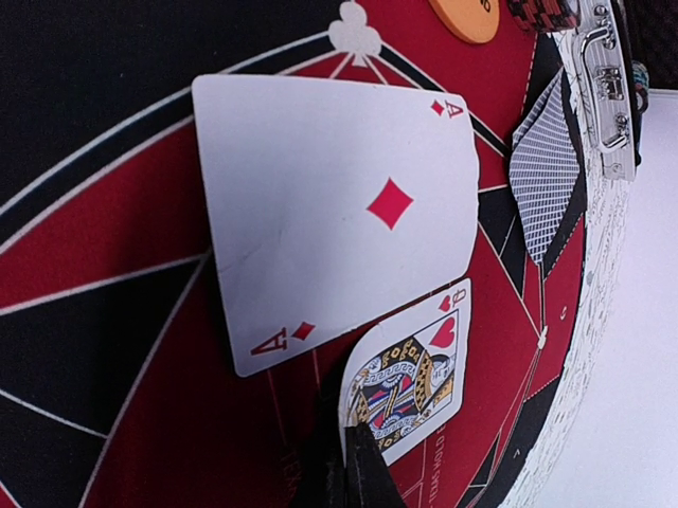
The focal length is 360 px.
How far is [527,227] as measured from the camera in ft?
0.479

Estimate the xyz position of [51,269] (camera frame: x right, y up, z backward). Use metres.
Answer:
(-0.048, -0.003, -0.046)

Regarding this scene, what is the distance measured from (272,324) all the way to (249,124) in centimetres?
4.0

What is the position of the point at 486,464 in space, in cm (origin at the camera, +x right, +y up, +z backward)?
(9.3, -13.6, -18.9)

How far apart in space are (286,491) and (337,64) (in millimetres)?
113

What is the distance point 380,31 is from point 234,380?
9.1 centimetres

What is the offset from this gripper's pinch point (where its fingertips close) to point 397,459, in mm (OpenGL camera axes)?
(20, -26, -25)

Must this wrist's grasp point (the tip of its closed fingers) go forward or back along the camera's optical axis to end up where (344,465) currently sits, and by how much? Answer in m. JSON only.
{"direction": "back", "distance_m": 0.017}

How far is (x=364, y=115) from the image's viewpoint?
7.9 cm

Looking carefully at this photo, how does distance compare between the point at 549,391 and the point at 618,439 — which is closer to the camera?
the point at 549,391

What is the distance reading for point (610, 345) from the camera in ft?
1.427

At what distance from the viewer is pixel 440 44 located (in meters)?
0.096

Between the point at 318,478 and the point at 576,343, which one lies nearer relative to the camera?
the point at 318,478

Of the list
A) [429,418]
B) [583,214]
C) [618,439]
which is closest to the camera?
[429,418]

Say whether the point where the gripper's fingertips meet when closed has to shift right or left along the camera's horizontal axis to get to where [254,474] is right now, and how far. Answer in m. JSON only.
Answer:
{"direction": "left", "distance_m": 0.024}

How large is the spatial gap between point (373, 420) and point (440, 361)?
3.4 cm

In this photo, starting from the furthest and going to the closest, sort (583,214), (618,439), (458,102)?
(618,439), (583,214), (458,102)

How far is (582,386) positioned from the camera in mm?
409

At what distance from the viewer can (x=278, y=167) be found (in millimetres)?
68

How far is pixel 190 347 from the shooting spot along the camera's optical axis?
0.212 feet

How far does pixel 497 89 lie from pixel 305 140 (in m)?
0.093

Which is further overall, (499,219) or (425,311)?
(499,219)

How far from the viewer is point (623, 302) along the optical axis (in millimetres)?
435

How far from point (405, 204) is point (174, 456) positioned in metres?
0.082

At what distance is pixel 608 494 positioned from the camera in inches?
14.09

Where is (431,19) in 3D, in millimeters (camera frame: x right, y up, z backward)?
(28, 71, -92)

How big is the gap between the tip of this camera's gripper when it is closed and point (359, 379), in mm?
17
